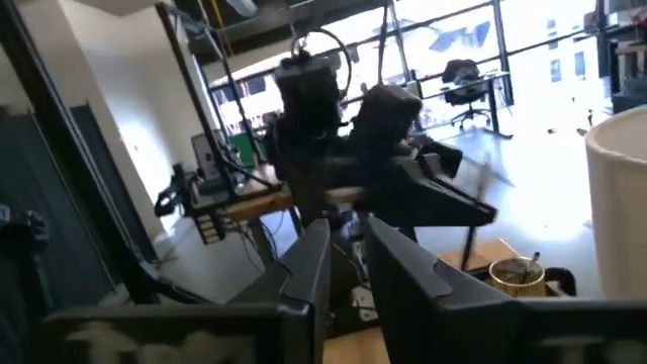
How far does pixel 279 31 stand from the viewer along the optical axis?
474.1 cm

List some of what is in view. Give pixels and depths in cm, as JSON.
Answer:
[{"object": "small yellowish cup", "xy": [516, 272], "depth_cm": 54.7}]

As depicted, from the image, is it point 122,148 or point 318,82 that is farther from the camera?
point 122,148

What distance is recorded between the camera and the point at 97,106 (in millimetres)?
3393

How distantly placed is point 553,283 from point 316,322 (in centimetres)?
70.4

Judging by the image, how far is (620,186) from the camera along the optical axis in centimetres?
15.0

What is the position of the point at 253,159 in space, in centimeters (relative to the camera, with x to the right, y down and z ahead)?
(-60.5, -17.5, 292.8)

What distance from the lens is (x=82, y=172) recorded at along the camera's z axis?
1.828ft

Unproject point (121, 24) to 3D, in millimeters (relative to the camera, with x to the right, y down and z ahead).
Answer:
(-2368, -1829, 3857)

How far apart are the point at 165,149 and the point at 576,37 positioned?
208.83 inches

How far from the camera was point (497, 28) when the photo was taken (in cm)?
429.5

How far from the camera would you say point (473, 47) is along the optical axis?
14.479 ft

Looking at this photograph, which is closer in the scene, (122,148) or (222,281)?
(222,281)

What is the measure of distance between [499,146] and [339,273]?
3.958 metres

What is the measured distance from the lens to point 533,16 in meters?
4.143

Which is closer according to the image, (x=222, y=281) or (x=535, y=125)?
(x=222, y=281)

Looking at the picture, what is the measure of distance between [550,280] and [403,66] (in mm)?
4429

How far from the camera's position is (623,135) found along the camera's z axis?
19.0 centimetres
